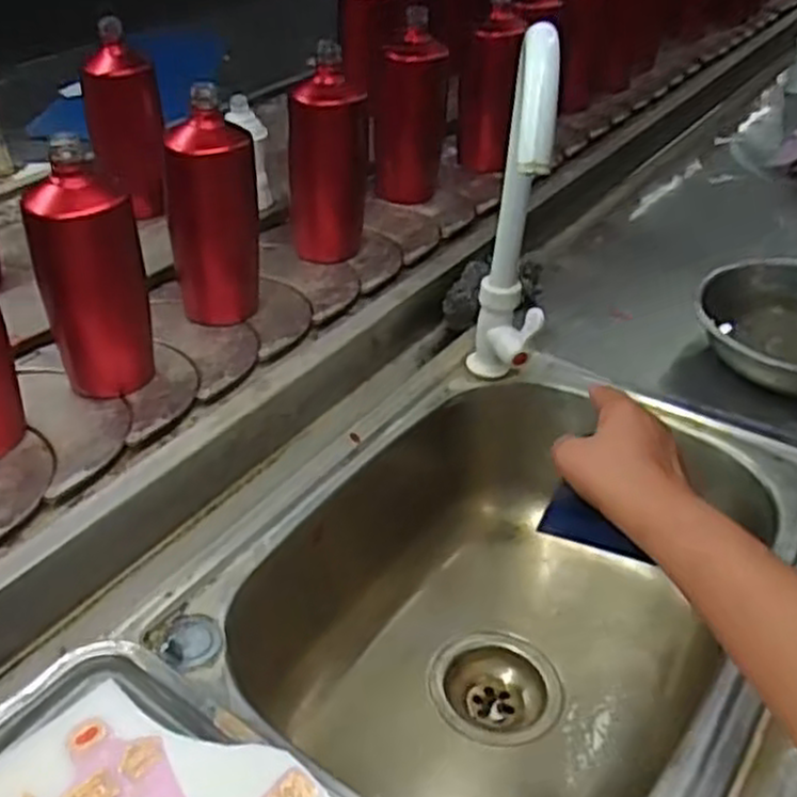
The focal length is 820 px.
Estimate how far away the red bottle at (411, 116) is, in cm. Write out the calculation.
Opposite edges: (417, 4), (403, 204)
Actual size ≈ 23.8 cm
Size in pixels = sqrt((417 - 403)^2 + (204 - 4)^2) = 200 px
Distance from the camera = focal length * actual size / size in pixels = 820 * 23.8 / 200 = 97.6 cm
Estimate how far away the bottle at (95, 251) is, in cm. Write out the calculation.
Opposite edges: (60, 135), (117, 398)
Actual size ≈ 21.6 cm
Size in pixels = sqrt((117 - 60)^2 + (398 - 135)^2) = 269 px
Distance from the camera = focal length * actual size / size in pixels = 820 * 21.6 / 269 = 65.8 cm
